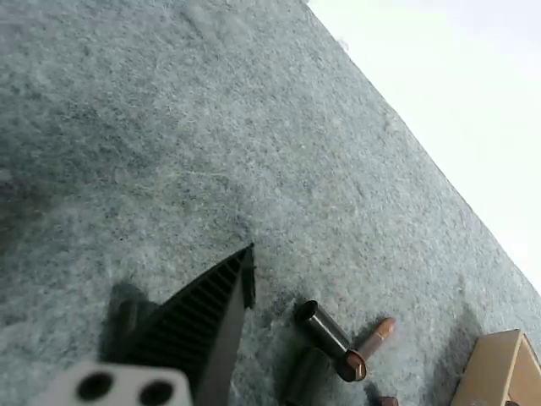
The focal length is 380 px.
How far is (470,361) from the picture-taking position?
357mm

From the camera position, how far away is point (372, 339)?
27.2cm

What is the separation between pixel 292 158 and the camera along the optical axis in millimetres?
295

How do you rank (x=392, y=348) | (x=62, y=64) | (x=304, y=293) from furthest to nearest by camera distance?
(x=392, y=348) → (x=304, y=293) → (x=62, y=64)

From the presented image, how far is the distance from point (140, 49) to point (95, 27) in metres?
0.03

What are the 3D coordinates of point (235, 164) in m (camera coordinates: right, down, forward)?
(-0.024, -0.026, 0.250)

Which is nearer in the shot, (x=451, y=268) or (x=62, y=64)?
(x=62, y=64)

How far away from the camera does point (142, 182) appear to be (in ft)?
0.65

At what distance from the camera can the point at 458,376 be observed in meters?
0.35

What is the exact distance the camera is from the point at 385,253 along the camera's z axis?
33.9 centimetres

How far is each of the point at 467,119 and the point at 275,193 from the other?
0.28 metres

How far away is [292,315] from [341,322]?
1.87 inches

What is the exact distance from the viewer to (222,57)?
0.28 metres

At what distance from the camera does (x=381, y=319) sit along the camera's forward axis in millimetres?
299

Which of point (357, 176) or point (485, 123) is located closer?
point (357, 176)

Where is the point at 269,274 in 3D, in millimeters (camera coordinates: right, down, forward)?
(-1, 43, 237)

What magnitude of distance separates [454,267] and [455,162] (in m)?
0.13

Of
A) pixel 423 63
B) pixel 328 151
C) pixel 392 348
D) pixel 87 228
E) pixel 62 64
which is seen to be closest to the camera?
pixel 87 228

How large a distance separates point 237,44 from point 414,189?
0.25m

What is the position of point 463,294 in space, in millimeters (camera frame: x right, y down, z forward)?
(210, 98, 418)

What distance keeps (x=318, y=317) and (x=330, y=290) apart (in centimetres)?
4.0

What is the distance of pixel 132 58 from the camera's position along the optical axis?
0.22 meters

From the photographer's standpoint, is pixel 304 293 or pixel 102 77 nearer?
pixel 102 77
